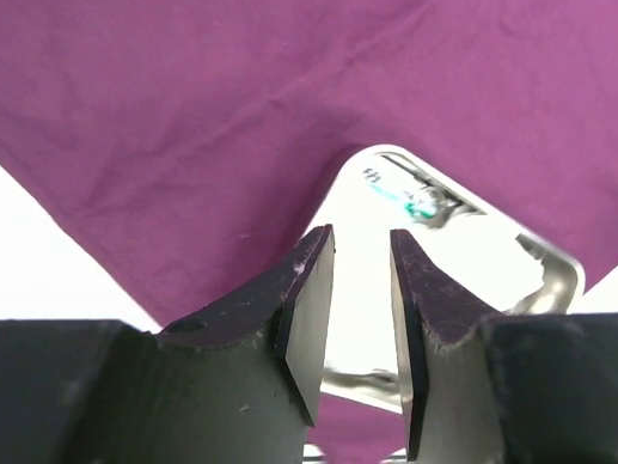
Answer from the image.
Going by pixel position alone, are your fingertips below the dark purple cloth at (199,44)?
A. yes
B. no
A
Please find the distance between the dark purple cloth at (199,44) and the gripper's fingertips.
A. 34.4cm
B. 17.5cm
B
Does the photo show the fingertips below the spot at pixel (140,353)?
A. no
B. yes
A
